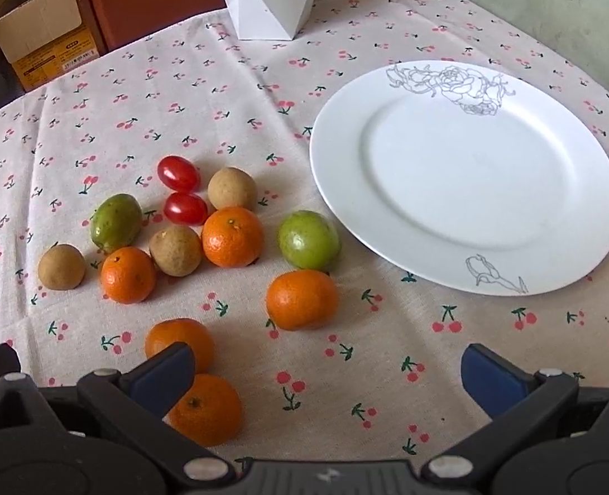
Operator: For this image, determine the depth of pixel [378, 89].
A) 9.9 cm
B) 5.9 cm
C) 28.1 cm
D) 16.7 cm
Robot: C) 28.1 cm
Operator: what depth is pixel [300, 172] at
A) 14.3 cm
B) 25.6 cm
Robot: B) 25.6 cm
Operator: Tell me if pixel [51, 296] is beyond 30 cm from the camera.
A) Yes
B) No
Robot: B) No
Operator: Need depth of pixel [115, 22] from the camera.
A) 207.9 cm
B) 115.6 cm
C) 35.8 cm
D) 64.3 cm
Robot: C) 35.8 cm
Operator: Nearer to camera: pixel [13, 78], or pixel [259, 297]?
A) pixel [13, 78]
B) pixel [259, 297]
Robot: B) pixel [259, 297]
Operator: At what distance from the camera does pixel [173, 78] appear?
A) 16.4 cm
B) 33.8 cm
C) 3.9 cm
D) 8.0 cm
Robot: B) 33.8 cm
